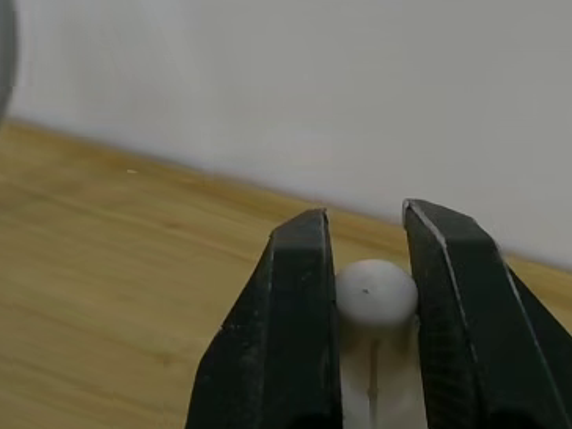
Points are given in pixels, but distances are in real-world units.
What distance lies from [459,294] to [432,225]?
0.017 metres

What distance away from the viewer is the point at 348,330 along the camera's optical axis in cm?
8.2

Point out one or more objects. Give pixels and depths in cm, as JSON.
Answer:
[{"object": "small white cap", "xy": [376, 297], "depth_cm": 8.2}]

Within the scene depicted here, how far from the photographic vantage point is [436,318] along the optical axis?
79 mm

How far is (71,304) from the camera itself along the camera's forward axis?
0.183 meters

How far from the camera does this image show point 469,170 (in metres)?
0.177

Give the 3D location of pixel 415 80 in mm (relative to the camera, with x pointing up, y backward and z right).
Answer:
(36, -164, 35)

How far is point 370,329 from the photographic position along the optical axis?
0.082 metres

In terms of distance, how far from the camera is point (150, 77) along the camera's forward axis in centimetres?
20.0

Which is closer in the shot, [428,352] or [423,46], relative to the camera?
[428,352]

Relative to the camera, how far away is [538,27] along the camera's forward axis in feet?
0.465

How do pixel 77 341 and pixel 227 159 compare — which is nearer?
pixel 77 341

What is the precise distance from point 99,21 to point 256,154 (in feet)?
0.214

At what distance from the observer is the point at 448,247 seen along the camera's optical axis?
8.1 centimetres

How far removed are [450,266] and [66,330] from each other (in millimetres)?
132

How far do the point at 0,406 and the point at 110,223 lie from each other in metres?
0.064

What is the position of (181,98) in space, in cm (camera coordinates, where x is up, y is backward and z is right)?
(3.8, -20.1, -3.4)

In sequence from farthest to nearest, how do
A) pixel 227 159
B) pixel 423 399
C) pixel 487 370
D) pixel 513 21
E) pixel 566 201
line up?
pixel 227 159 → pixel 566 201 → pixel 513 21 → pixel 423 399 → pixel 487 370
